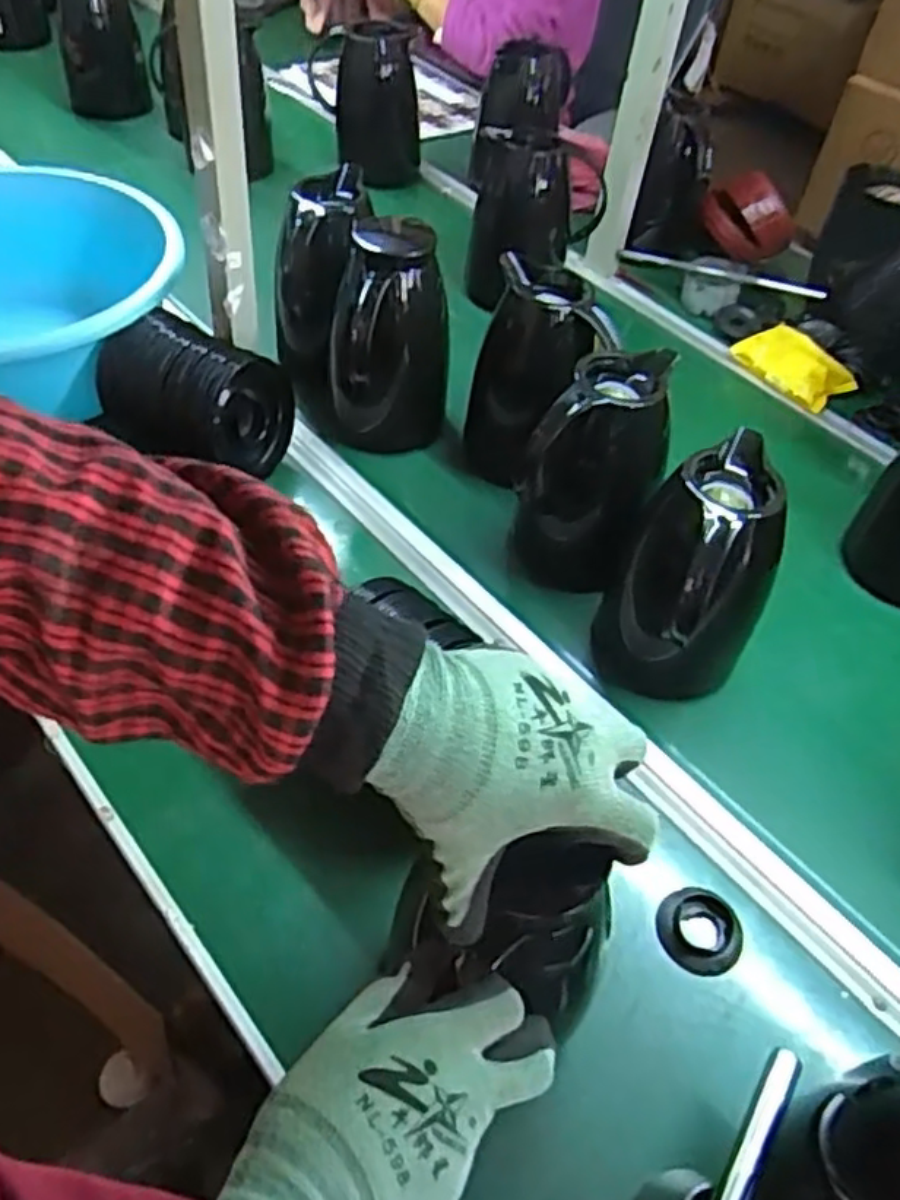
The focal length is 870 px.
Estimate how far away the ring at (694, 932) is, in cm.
61.9
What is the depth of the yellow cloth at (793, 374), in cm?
98.5
